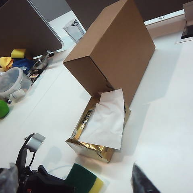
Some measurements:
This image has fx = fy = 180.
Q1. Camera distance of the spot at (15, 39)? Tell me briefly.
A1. 1.055 m or so.

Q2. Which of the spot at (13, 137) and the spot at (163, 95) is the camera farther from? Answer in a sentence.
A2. The more distant is the spot at (13, 137).

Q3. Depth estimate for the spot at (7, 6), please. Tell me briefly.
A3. Depth: 0.876 m.

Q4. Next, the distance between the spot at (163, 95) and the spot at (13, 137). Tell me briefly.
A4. Around 0.540 m.

